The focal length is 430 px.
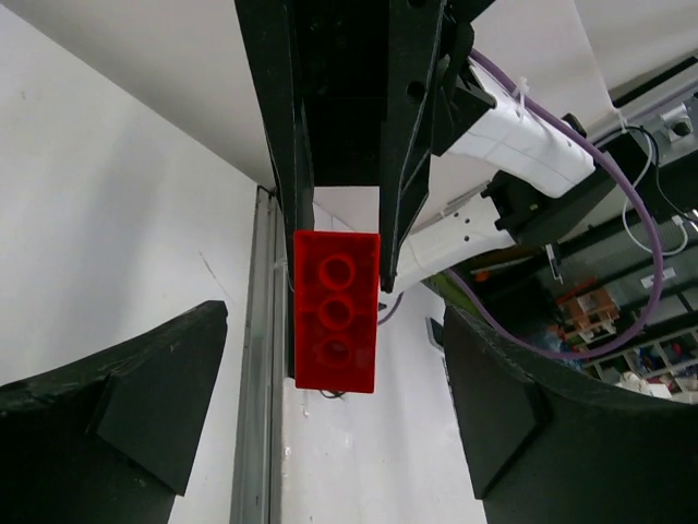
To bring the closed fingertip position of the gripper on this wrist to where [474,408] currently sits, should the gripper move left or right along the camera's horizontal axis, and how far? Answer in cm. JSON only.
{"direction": "right", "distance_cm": 3.8}

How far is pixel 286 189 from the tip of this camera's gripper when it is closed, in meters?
0.059

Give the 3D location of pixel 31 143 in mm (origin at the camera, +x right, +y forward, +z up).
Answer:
(-348, 464, 134)

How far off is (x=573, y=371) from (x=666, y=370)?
5.278 meters

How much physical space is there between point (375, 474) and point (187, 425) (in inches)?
23.78

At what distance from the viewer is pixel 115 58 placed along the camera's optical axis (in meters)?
0.616

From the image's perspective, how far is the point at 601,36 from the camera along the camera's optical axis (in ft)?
2.169

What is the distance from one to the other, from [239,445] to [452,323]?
17.00 inches

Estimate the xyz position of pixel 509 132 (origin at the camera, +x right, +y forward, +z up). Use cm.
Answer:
(13.2, 35.1, 11.0)

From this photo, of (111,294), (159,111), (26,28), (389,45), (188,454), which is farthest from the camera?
(159,111)

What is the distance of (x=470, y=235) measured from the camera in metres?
0.510

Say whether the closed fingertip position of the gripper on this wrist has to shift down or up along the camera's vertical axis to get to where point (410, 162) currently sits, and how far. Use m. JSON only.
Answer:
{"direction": "up", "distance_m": 0.064}

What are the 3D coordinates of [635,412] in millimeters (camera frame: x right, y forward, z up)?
(35, 51, -18)

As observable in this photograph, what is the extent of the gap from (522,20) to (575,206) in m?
0.331

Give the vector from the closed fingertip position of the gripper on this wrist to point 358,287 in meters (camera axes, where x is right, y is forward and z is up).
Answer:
(0.010, 0.012, 0.009)

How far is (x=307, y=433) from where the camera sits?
1.872 ft

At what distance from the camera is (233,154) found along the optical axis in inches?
30.16

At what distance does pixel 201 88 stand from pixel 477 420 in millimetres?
694

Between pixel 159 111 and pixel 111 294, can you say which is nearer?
pixel 111 294

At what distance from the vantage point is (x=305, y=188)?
0.189 m

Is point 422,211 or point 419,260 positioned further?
point 422,211

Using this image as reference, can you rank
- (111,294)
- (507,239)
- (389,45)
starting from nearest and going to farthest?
(389,45) < (111,294) < (507,239)

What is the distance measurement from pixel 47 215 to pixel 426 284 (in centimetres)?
89.8

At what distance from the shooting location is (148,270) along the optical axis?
505mm

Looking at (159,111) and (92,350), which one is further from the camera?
(159,111)

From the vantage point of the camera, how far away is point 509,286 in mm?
4153

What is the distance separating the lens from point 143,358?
9.3 cm
